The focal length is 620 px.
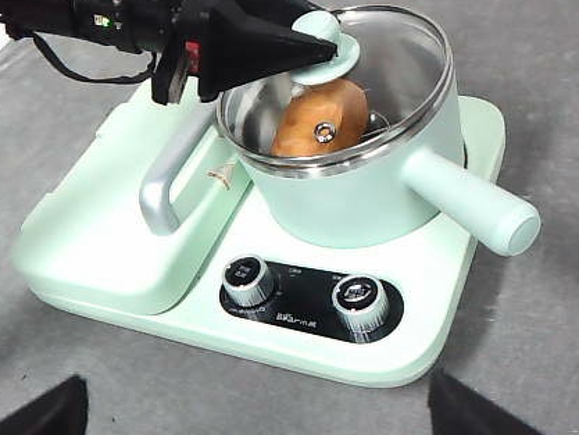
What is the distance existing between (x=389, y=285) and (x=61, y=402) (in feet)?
1.047

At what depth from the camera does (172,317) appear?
44.7 cm

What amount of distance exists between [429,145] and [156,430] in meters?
0.278

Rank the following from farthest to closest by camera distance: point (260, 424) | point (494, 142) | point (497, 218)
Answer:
point (494, 142) → point (260, 424) → point (497, 218)

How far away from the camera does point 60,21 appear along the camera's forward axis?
0.356 m

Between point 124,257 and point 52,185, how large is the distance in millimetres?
298

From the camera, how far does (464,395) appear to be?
109 millimetres

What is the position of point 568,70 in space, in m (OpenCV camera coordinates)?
(0.246, -0.130, 0.576)

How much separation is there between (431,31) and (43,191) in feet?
1.555

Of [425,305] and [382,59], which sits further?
[382,59]

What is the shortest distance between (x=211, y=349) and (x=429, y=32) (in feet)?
0.867

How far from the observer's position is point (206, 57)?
1.205 ft

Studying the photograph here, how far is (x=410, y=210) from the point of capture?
0.419m

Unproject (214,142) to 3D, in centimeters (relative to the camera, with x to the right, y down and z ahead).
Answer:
(-5.9, -5.9, 49.5)

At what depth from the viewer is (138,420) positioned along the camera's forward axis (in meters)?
0.461

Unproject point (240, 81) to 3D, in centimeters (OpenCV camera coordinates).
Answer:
(-3.0, -8.4, 38.9)

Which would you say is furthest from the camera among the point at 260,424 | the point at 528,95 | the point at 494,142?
the point at 528,95

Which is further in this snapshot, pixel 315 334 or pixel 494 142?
pixel 494 142

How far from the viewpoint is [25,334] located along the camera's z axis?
0.557m

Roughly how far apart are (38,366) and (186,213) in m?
0.202

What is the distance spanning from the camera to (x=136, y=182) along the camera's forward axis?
0.508m

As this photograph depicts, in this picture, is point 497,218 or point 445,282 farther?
point 445,282

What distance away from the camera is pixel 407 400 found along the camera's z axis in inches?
16.21
